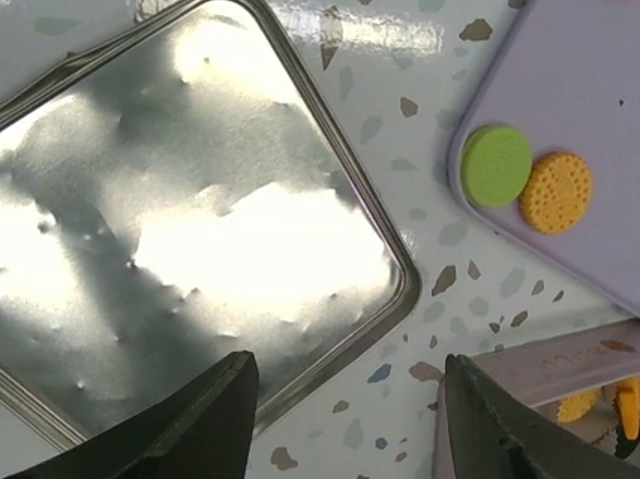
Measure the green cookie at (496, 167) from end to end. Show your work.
True span: about 4.4 cm
Edges: (496, 124), (496, 207)
Span in the image = 207 - 124 = 83 px
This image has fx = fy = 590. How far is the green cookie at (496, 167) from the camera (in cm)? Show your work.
Distance from the camera = focal length * true span / span in the image = 590 * 4.4 / 83 = 31.3 cm
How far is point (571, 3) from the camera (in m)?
0.308
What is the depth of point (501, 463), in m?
0.084
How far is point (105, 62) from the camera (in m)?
0.229
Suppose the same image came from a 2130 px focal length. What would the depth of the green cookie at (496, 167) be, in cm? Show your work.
Distance from the camera = focal length * true span / span in the image = 2130 * 4.4 / 83 = 112.9 cm
